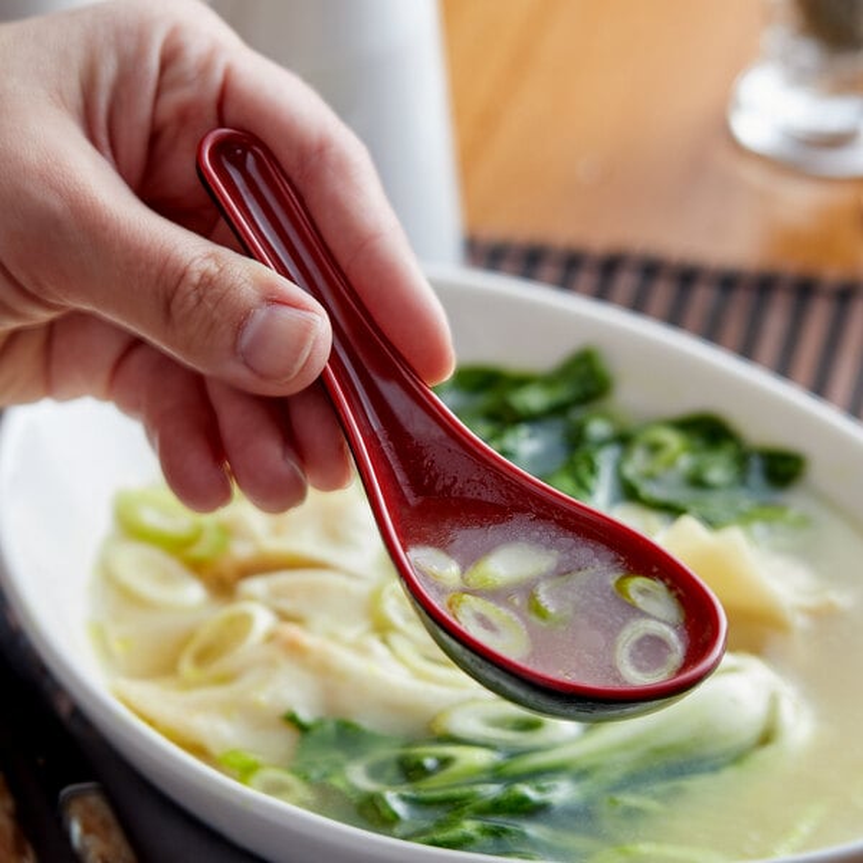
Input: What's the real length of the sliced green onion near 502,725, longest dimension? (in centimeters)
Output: Somewhere around 3.0 centimetres.
